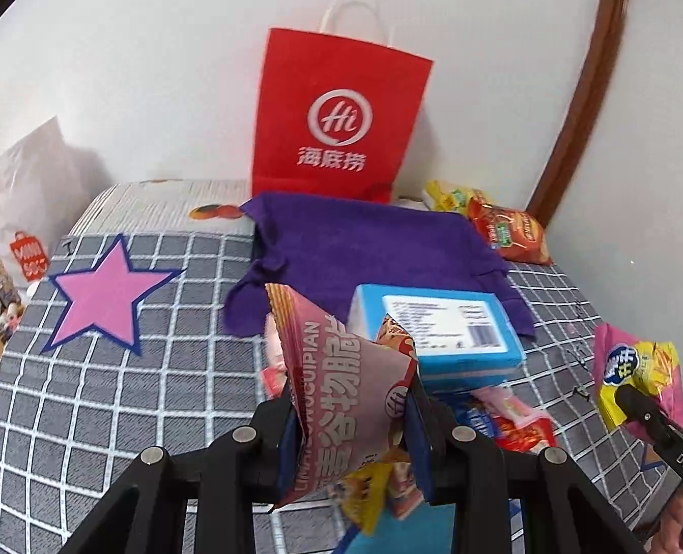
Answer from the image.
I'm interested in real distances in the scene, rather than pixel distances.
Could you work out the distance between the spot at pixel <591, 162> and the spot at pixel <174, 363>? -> ~88.4 cm
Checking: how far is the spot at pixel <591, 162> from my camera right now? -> ~54.0 cm
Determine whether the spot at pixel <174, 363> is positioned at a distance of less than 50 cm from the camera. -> yes
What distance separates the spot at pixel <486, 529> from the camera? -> ~4.0 cm
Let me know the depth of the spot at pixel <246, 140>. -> ~49.0 cm
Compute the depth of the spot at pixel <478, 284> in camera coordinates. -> ~41.3 cm
